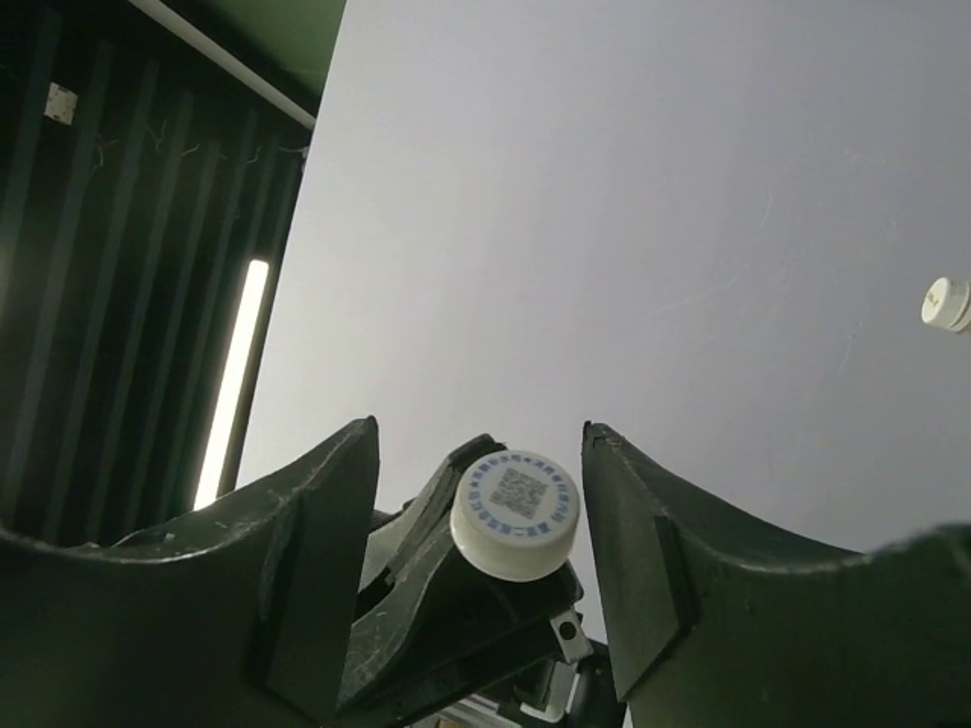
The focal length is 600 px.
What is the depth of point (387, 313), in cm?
84.1
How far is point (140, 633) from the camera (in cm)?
5.3
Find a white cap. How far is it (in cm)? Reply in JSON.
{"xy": [518, 501], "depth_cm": 13.1}
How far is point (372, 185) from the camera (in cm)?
85.0
